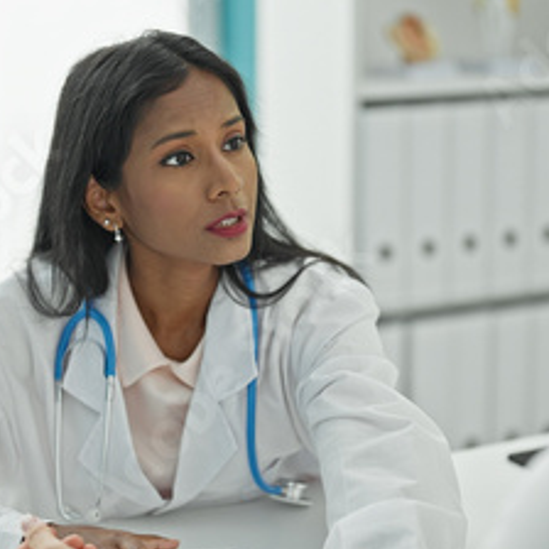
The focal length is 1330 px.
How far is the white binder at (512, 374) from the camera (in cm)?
313.3
